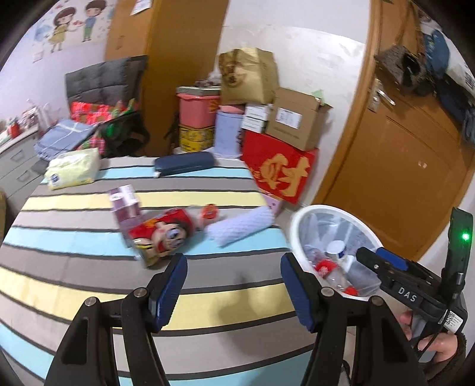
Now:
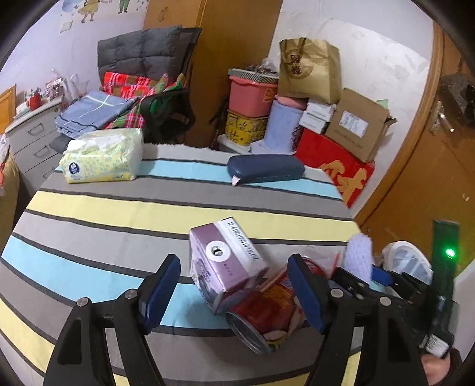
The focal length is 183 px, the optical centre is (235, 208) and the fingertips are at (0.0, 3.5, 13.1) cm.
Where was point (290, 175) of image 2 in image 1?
[201, 165]
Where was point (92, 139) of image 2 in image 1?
[65, 157]
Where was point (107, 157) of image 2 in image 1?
[76, 168]
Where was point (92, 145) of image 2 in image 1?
[66, 161]
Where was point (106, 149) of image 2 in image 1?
[75, 162]
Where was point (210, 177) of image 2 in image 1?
[141, 174]
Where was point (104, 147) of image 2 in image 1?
[74, 161]
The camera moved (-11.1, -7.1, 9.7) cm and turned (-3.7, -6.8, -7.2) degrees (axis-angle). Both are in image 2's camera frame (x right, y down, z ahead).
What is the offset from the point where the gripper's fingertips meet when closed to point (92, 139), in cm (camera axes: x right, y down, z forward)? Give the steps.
Match in image 1: (65, 157)
Lens distortion: too large to triangulate
Depth ≈ 19.5 cm
Right of the camera ≈ -21.3 cm
Down from the camera ≈ -10.2 cm
From the fingertips = (right, down, depth) - fingertips = (-21.3, -10.2, 19.5) - (0.0, 3.5, 13.1) = (-21.3, -13.7, 6.4) cm
Would closing now pinch that exact spot? no
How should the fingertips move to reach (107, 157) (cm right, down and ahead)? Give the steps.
Match in image 1: (76, 168)
Lens distortion: too large to triangulate
Depth ≈ 20.1 cm
Right of the camera ≈ -17.8 cm
Down from the camera ≈ -7.1 cm
From the fingertips = (right, down, depth) - fingertips = (-17.8, -7.1, 20.1) - (0.0, 3.5, 13.1) = (-17.8, -10.6, 7.0) cm
Would closing now pinch that exact spot? no
